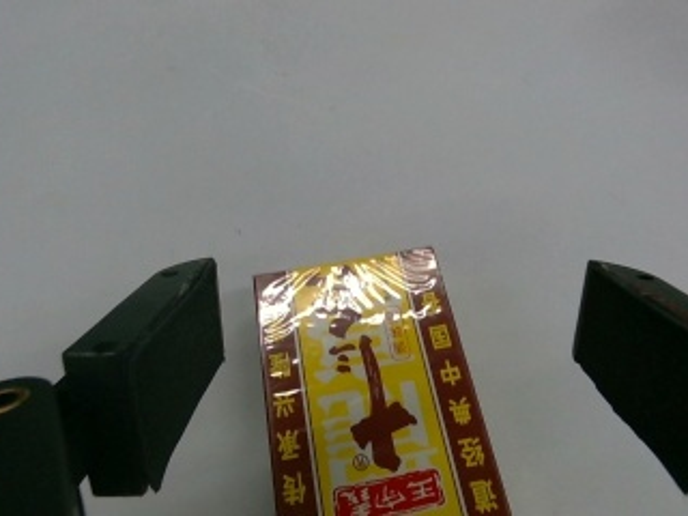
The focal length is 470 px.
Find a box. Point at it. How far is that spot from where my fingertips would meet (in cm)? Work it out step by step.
Where the fingertips would meet: pixel (394, 289), depth ≈ 11.4 cm
Box: pixel (381, 450), depth ≈ 12.6 cm
Forward = object depth − fingertip depth = 12.6 − 11.4 = 1.2 cm
Right of the fingertips ≈ -0.2 cm
Down from the fingertips ≈ 4.5 cm
Distance = √(forward² + right² + down²) = √(1.2² + (-0.2)² + 4.5²) = 4.7 cm
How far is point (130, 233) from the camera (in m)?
0.186
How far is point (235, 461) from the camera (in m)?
0.149
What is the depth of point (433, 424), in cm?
12.9
